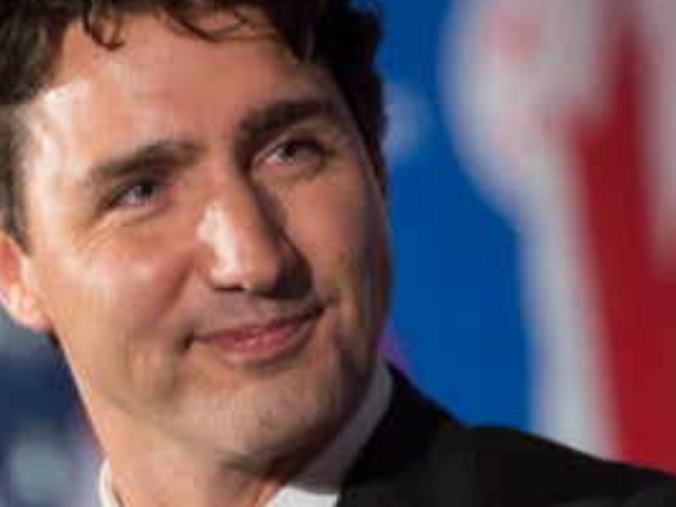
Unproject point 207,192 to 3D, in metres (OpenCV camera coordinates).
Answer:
(-0.13, -0.06, 4.24)

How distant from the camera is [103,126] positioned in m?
4.33

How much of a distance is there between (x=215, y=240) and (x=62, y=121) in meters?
0.32

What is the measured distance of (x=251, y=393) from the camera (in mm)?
4218

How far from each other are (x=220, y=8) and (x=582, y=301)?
8.50 ft

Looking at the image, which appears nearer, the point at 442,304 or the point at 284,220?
the point at 284,220

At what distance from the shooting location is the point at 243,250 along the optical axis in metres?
4.14

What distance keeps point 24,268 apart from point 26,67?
361 millimetres

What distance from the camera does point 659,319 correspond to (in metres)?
6.87

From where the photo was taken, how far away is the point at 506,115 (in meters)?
6.94

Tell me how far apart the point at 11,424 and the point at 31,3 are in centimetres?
316

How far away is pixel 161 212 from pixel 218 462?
286mm

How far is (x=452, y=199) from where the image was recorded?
704cm

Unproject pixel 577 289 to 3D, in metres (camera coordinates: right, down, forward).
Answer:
(0.38, 0.06, 6.90)

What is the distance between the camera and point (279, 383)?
13.8 feet

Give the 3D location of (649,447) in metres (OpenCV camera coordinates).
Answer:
(0.49, 0.31, 6.84)

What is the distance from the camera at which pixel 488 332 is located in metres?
7.03

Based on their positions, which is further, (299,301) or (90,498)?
(90,498)

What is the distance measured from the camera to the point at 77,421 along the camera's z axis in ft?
24.6

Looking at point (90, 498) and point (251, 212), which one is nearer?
point (251, 212)

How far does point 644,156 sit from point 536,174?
0.57 ft
